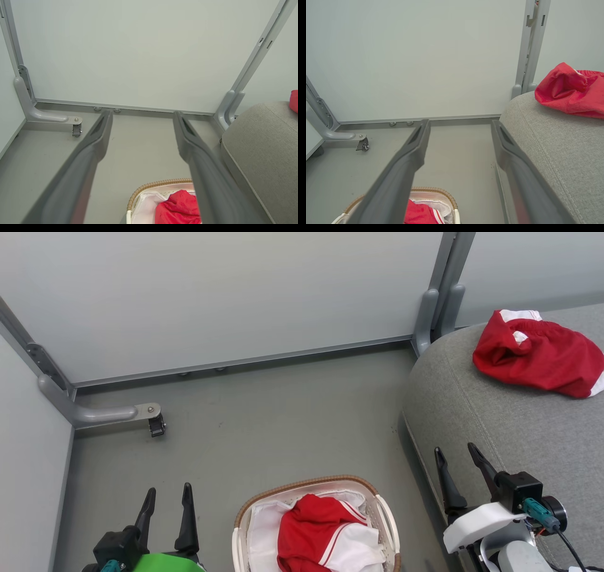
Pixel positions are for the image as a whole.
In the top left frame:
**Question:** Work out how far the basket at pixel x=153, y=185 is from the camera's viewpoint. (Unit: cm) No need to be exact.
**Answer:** 39 cm, roughly.

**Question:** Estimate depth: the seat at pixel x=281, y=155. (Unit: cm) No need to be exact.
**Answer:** Somewhere near 44 cm.

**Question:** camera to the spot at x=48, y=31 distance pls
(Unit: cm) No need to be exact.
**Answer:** It's 57 cm away.

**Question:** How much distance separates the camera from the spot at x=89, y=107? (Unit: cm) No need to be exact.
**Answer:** The depth is 83 cm.

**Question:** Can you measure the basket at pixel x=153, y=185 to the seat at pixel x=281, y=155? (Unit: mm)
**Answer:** ~371 mm

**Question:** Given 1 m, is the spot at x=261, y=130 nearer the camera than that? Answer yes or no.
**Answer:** Yes

